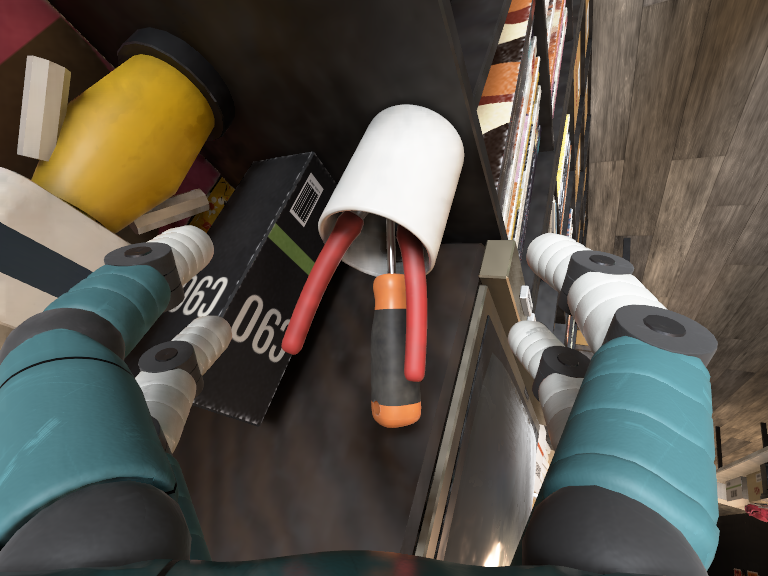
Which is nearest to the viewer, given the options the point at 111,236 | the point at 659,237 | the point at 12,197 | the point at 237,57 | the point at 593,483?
the point at 593,483

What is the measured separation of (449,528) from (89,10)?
45.4 cm

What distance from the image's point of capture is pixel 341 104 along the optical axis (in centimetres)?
26.1

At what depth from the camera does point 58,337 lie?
64 mm

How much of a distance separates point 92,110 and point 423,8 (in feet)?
0.682

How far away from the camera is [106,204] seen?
0.752 ft

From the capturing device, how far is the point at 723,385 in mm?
3276

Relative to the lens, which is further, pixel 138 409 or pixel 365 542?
pixel 365 542

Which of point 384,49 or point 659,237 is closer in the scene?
point 384,49

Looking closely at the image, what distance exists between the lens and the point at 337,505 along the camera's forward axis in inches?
10.05

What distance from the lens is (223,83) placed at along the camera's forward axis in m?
0.277

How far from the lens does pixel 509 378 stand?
39.5 centimetres

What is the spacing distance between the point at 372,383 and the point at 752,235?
8.104 ft

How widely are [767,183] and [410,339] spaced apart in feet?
7.182

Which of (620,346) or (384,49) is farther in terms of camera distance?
(384,49)

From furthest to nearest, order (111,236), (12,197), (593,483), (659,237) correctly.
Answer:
(659,237), (111,236), (12,197), (593,483)

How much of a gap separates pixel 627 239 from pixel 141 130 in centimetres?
244.0

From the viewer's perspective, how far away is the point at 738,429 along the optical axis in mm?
4057

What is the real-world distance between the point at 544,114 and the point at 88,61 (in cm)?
57.2

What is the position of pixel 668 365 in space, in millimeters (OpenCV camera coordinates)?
(49, 13, 62)

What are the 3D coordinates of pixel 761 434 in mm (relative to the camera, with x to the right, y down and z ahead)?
(4181, 1623, 3972)

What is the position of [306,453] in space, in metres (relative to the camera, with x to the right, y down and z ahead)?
(-0.062, 0.132, 0.287)

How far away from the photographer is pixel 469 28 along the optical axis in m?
0.299
